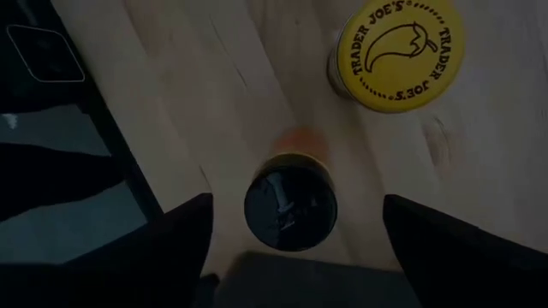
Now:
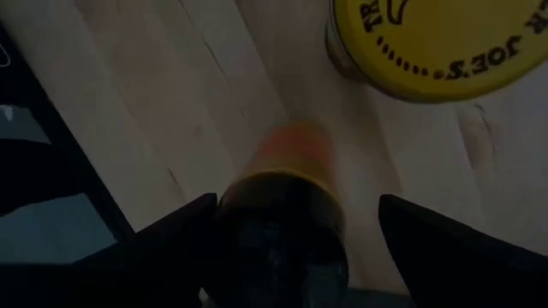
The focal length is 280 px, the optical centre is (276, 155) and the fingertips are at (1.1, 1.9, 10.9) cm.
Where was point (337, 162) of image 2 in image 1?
[332, 162]
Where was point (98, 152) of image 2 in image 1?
[142, 151]
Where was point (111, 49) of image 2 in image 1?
[162, 72]
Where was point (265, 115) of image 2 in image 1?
[278, 122]
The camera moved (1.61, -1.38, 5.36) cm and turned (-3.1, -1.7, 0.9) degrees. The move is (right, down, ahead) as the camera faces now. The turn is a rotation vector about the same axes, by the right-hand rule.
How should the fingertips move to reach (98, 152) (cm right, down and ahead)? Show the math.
In image 1: (142, 151)
Lens distortion: small
Corrected for the turn = (142, 151) rotated by (3.1, 1.7, -0.9) degrees = (152, 138)
Parallax in x = 152 - 98 = 54 px
Pixels from centre = 152 - 276 = -124 px
Depth = (focal length * move right - pixels from centre * move ahead) / parallax = (280 * 1.61 - (-124) * 5.36) / 54 = (450.8 - (-664.64)) / 54 = 1115.44 / 54 = 20.7 cm
Right of the camera = (x - centre x) * depth / focal length = (98 - 276) * 20.7 / 280 = -13.2 cm
Down from the camera = (y - centre y) * depth / focal length = (152 - 155) * 20.7 / 280 = -0.2 cm
Offset = (right, down, depth) - fingertips = (-13.2, -0.2, 20.7) - (1.1, 1.9, 10.9) = (-14.3, -2.1, 9.8) cm
Between the fingers? no
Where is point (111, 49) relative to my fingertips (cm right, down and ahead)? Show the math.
In image 1: (162, 72)
Lens distortion: small
Corrected for the turn = (162, 72) rotated by (3.1, 1.7, -0.9) degrees = (168, 58)
Parallax in x = 168 - 111 = 57 px
Pixels from centre = 168 - 276 = -108 px
Depth = (focal length * move right - pixels from centre * move ahead) / parallax = (280 * 1.61 - (-108) * 5.36) / 57 = (450.8 - (-578.88)) / 57 = 1029.68 / 57 = 18.1 cm
Right of the camera: about -10.8 cm
Down from the camera: about -7.0 cm
Offset = (right, down, depth) - fingertips = (-10.8, -7.0, 18.1) - (1.1, 1.9, 10.9) = (-11.9, -8.9, 7.2) cm
Between the fingers? no
